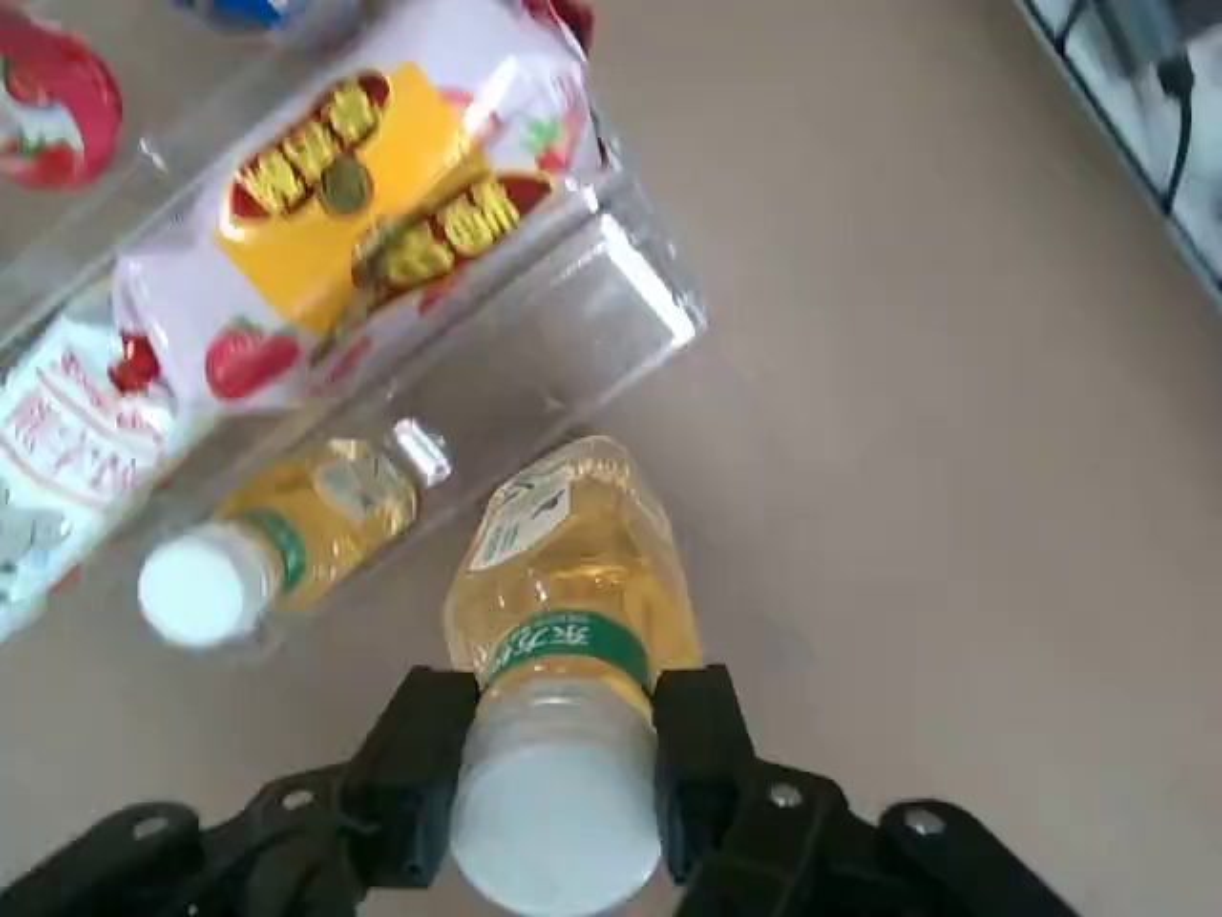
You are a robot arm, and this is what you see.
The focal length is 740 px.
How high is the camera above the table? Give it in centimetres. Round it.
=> 41
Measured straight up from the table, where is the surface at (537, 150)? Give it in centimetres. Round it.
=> 15
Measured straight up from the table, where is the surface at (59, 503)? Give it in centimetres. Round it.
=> 16
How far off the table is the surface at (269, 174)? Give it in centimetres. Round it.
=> 17
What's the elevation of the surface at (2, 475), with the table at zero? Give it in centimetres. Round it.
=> 17
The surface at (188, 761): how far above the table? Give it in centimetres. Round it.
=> 0
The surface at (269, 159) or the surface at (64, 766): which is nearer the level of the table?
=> surface at (64, 766)
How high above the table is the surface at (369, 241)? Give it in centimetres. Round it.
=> 17
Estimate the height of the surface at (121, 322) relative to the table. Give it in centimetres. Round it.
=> 17
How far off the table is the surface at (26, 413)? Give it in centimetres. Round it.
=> 17
